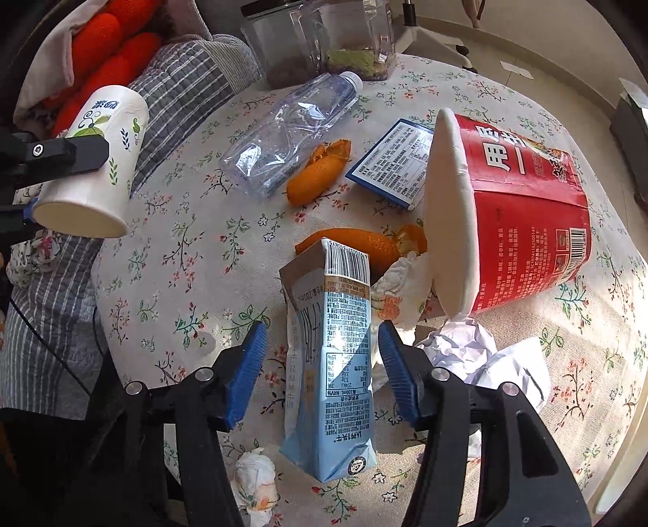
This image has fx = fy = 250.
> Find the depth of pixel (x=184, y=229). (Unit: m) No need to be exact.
0.23 m
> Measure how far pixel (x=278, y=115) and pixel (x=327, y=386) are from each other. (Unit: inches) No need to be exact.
9 in
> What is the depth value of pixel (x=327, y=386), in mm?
98 mm
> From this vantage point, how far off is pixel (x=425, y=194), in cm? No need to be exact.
16 cm
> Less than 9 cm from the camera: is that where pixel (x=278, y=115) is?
No
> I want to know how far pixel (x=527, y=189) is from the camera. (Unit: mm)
85 mm
